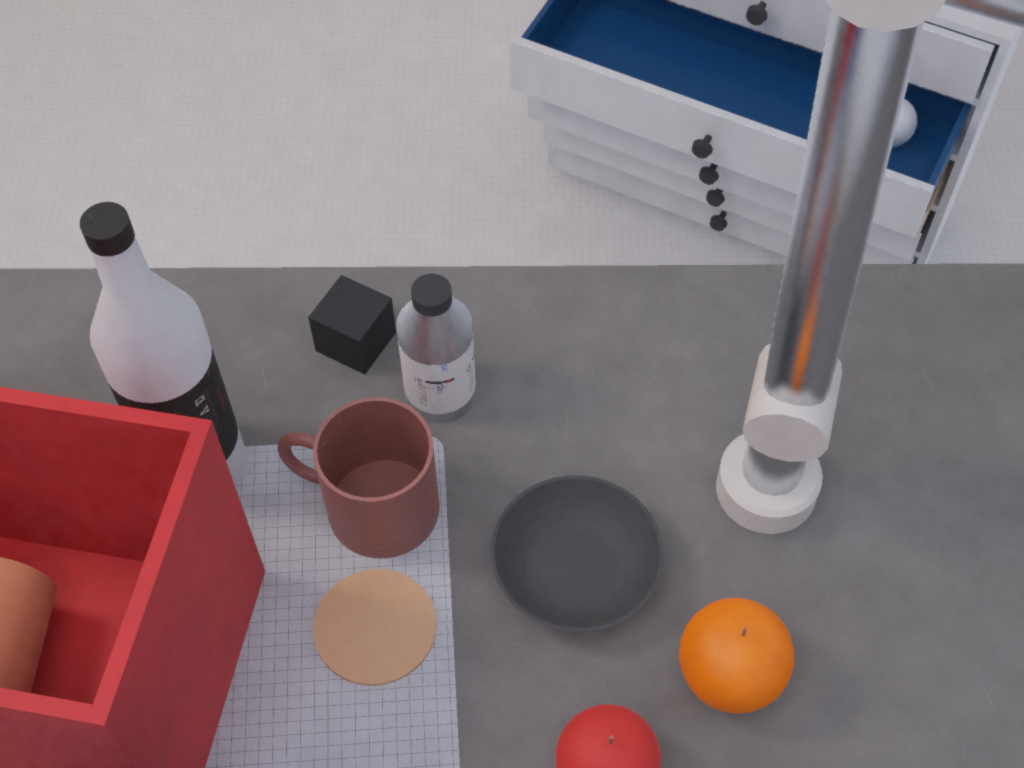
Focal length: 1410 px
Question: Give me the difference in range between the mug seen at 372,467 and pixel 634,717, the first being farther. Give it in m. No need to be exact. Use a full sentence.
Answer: Compared with pixel 634,717, the mug seen at 372,467 is farther from the lens by 0.16 metres.

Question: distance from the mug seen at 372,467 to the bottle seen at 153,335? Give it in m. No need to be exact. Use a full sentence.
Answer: A string stretched from the mug seen at 372,467 to the bottle seen at 153,335 would measure 0.24 metres.

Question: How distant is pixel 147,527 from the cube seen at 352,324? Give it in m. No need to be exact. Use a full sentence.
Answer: The straight-line distance between the cube seen at 352,324 and pixel 147,527 is 0.23 metres.

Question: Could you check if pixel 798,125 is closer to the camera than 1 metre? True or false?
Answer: false

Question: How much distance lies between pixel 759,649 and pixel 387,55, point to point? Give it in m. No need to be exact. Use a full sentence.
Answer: The Euclidean distance from pixel 759,649 to pixel 387,55 measures 1.68 metres.

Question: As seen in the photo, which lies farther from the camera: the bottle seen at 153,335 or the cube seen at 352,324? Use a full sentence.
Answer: Given the bottle seen at 153,335 and the cube seen at 352,324, the farther one from the lens is the cube.

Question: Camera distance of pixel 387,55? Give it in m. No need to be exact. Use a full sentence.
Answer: Measured from the camera, pixel 387,55 is 2.42 metres away.

